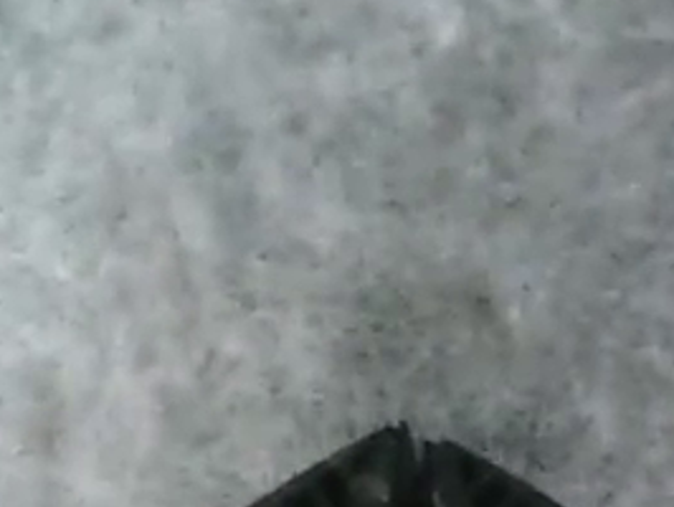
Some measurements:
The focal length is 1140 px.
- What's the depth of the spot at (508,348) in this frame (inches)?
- About 4.8 in
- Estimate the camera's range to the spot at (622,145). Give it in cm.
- About 11.5 cm
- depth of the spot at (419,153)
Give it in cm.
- About 11.8 cm
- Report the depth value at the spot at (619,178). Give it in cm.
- About 11.6 cm
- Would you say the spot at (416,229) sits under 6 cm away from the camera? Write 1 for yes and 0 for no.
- 0
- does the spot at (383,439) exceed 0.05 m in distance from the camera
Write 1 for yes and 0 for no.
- 1
